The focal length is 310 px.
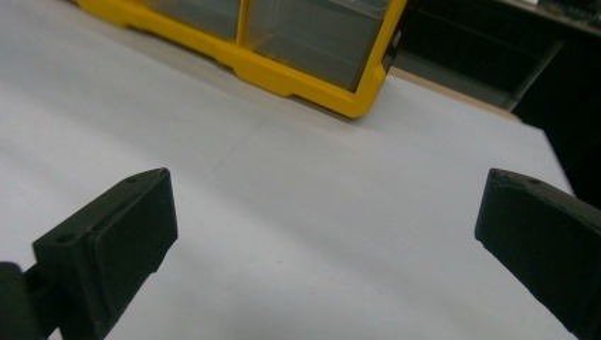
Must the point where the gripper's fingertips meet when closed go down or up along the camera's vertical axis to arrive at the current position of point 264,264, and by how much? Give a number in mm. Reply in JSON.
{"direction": "down", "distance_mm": 43}

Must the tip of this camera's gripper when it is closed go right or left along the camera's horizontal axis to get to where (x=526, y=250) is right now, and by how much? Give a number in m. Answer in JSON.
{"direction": "right", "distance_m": 0.048}

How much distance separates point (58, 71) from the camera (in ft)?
0.789

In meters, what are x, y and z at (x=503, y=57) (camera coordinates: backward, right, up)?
(-1.292, 0.862, 0.475)

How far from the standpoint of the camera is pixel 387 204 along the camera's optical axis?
21.7cm

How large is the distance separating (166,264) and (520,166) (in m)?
0.323

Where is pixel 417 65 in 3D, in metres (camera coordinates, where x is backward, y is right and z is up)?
(-1.494, 0.572, 0.506)

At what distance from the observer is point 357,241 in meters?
0.187

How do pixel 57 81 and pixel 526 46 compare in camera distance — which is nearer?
pixel 57 81

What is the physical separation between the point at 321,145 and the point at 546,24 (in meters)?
1.043

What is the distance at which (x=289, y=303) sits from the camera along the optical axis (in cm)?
14.9

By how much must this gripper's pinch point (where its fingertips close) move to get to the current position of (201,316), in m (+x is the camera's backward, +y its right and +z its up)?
(-0.023, -0.052, -0.058)

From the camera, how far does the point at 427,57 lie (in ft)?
4.782

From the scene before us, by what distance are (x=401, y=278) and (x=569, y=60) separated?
1.452m

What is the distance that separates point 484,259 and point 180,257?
0.186 metres

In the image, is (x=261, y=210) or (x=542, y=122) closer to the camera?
(x=261, y=210)

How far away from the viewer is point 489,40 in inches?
51.05

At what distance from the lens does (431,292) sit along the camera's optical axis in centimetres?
17.3

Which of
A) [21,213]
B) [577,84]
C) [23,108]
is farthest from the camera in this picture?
[577,84]

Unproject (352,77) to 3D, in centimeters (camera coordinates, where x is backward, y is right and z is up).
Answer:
(-26.6, 4.5, 8.0)

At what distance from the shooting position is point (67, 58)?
0.256 m

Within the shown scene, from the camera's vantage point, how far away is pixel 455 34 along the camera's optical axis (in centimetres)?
135.7

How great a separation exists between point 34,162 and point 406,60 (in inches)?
62.26

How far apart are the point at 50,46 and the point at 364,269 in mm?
313

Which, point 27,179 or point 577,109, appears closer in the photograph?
point 27,179

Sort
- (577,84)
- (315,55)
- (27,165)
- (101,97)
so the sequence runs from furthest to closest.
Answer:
(577,84)
(315,55)
(101,97)
(27,165)

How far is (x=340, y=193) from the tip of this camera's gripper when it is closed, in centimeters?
10.5
